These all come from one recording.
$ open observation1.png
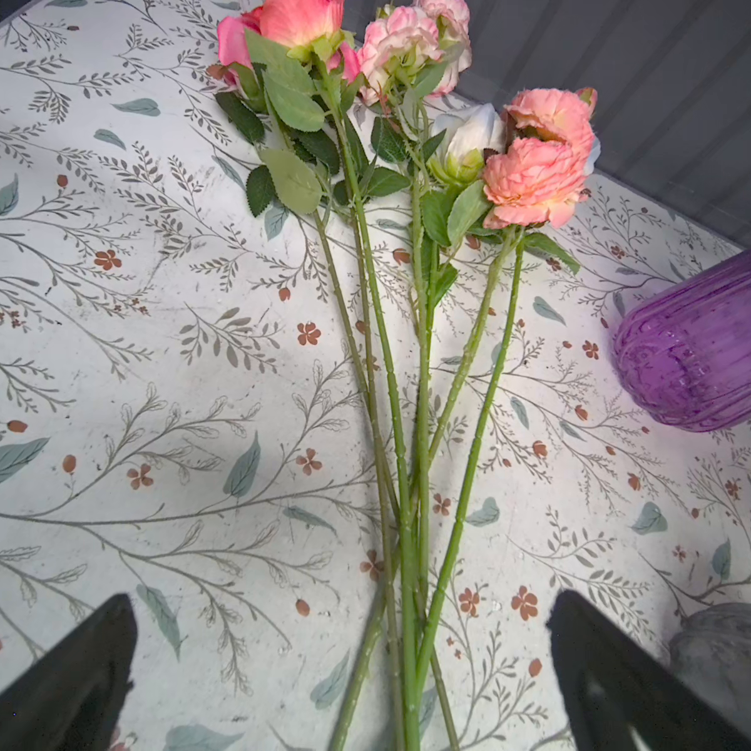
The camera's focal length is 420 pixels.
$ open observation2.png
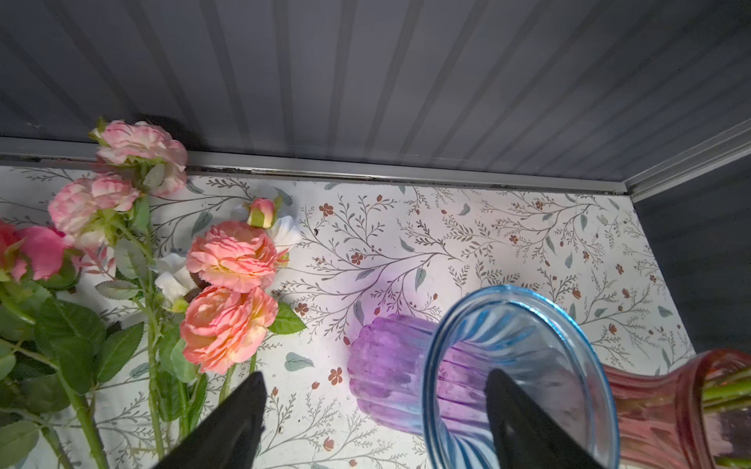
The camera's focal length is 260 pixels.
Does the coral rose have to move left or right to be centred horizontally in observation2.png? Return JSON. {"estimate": "right"}
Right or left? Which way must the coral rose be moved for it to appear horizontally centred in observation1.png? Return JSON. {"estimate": "left"}
